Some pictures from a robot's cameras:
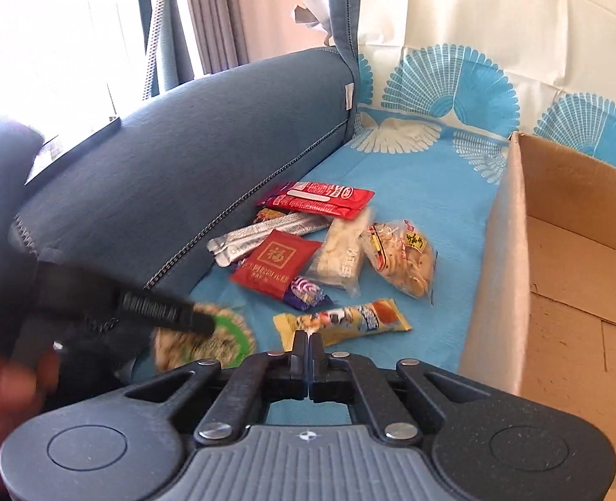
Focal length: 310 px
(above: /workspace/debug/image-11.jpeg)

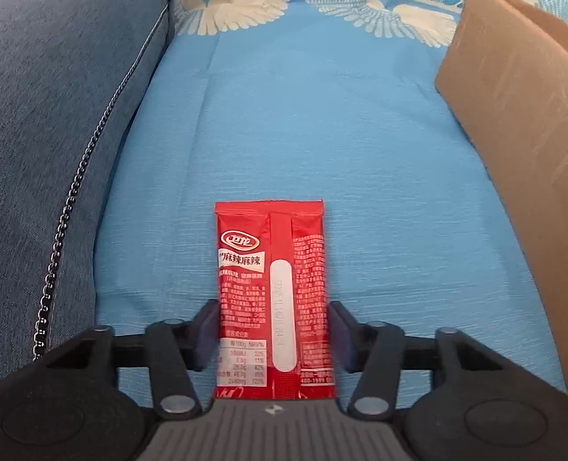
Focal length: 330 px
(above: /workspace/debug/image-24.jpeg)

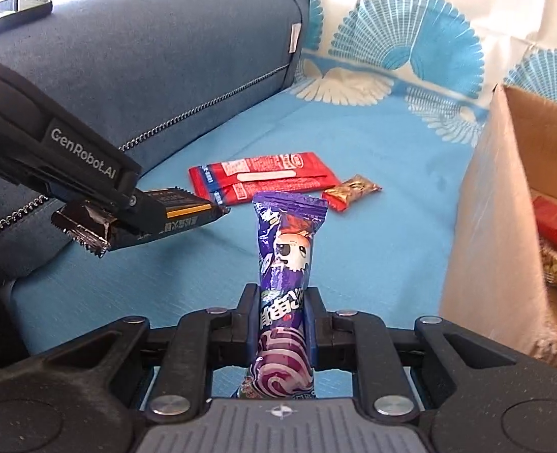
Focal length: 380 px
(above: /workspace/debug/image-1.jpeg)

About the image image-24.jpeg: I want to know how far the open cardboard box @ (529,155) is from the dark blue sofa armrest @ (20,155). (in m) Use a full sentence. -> Going straight from the open cardboard box @ (529,155) to the dark blue sofa armrest @ (20,155) covers 0.313 metres.
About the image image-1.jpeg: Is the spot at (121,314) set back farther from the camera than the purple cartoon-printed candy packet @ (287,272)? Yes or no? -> Yes.
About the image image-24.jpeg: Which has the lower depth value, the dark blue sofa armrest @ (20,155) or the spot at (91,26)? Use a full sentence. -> Out of the dark blue sofa armrest @ (20,155) and the spot at (91,26), closest to the camera is the dark blue sofa armrest @ (20,155).
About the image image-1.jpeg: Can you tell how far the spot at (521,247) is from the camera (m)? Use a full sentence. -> The estimated depth of the spot at (521,247) from the camera is 0.126 metres.
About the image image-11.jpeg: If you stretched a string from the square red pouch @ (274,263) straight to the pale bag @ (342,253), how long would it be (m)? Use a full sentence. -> The pale bag @ (342,253) lies at a distance from the square red pouch @ (274,263) of about 0.065 metres.
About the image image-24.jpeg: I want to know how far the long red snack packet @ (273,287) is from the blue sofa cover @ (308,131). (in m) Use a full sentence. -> The distance of the long red snack packet @ (273,287) from the blue sofa cover @ (308,131) is about 0.145 metres.
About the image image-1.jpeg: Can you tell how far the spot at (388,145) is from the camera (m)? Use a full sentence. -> The distance from the camera to the spot at (388,145) is 0.456 metres.
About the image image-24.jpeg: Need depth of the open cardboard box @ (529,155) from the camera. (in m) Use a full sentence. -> Judging by eye, the open cardboard box @ (529,155) is 0.188 metres from the camera.
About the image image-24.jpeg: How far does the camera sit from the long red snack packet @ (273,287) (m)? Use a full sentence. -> The long red snack packet @ (273,287) lies at roughly 0.154 metres from the camera.
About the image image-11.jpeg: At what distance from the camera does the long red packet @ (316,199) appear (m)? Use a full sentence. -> Seen from the camera, the long red packet @ (316,199) lies at a depth of 0.373 metres.
